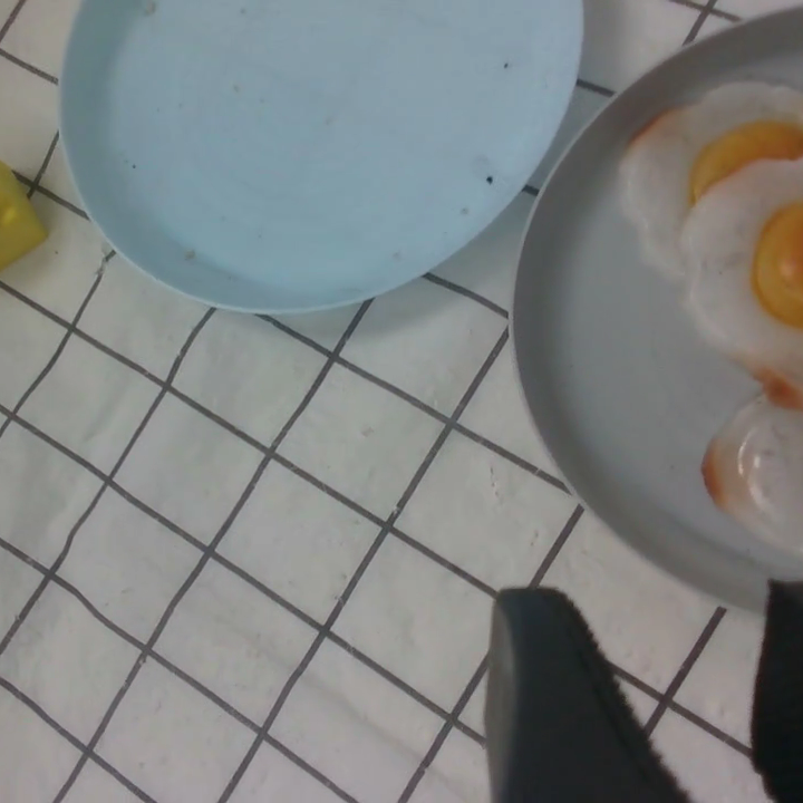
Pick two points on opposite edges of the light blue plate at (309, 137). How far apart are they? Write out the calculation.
True size ≈ 17.3 cm
Edge pixels: (67, 156), (541, 156)
Size in pixels = 541 - 67 = 474 px
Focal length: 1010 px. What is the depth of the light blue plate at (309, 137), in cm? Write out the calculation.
Depth = focal length · true size / size in pixels = 1010 · 17.3 / 474 = 36.9 cm
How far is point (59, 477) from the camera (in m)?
0.38
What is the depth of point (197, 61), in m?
0.39
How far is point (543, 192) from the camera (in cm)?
32.0
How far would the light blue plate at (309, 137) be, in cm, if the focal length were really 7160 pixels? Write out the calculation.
Depth = focal length · true size / size in pixels = 7160 · 17.3 / 474 = 261.3 cm
